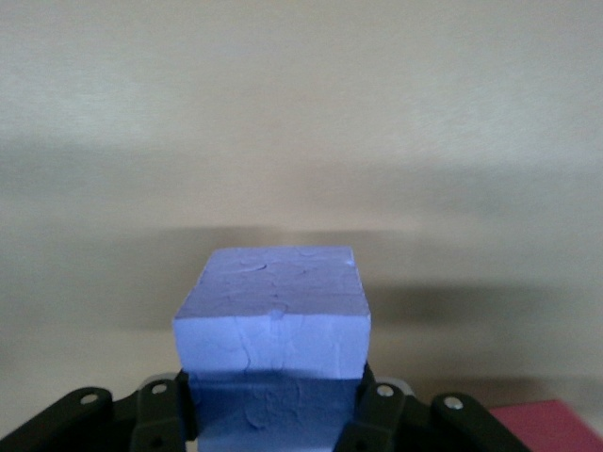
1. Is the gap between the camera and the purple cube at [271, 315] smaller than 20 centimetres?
Yep
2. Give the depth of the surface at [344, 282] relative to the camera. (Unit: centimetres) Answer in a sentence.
In this image, the depth of the surface at [344, 282] is roughly 13.3 centimetres.
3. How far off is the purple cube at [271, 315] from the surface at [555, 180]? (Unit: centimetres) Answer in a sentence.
Measured point to point, the surface at [555, 180] and the purple cube at [271, 315] are 22.7 centimetres apart.
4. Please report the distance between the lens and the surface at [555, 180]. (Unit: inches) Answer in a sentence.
From where the picture was taken, the surface at [555, 180] is about 9.5 inches away.
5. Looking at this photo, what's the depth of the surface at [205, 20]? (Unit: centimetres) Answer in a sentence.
Along the camera's viewing axis, the surface at [205, 20] is 20.5 centimetres out.
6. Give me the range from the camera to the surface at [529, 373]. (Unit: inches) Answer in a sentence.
The z-distance from the camera to the surface at [529, 373] is 10.8 inches.
